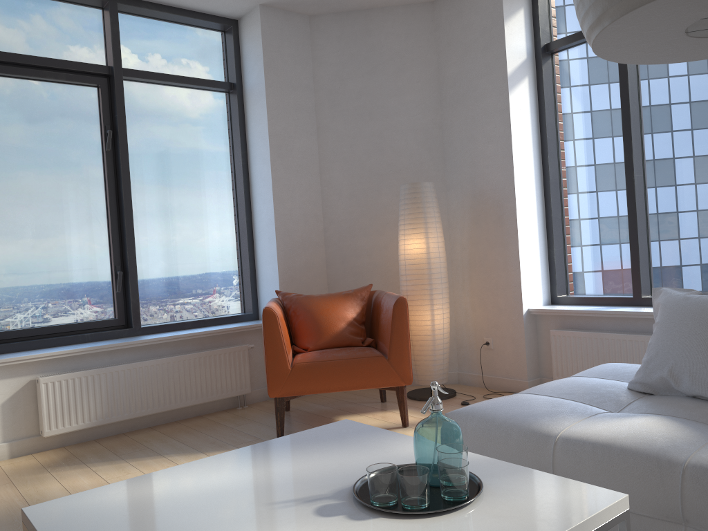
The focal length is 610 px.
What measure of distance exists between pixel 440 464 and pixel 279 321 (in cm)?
222

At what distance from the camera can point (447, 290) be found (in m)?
4.41

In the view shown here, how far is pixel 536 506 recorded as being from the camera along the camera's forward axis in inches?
55.6

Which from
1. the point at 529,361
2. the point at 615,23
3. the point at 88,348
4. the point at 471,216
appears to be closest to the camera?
the point at 615,23

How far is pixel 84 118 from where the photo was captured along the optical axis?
4259mm

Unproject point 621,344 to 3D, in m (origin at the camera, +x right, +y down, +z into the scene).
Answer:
(1.66, 0.49, 3.80)

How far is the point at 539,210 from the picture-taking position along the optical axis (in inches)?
176

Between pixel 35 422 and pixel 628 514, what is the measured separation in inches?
136

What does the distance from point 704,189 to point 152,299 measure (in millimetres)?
3780

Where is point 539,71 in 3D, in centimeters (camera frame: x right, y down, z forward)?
(135, -141, 447)

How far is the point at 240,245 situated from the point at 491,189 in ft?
6.63

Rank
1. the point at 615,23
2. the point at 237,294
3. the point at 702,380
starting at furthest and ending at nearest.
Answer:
the point at 237,294
the point at 702,380
the point at 615,23

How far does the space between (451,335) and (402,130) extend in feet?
5.46

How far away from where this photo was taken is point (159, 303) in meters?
4.55

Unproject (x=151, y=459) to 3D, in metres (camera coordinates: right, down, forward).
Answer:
(-1.13, 1.08, 3.42)

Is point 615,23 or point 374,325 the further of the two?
point 374,325

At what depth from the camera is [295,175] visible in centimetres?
477

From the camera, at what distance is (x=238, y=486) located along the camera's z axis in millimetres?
1674

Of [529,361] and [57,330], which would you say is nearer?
[57,330]

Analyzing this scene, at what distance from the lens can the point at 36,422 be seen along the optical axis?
373 cm

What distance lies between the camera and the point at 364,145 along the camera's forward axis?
4868 mm

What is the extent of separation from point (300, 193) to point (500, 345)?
1906 mm
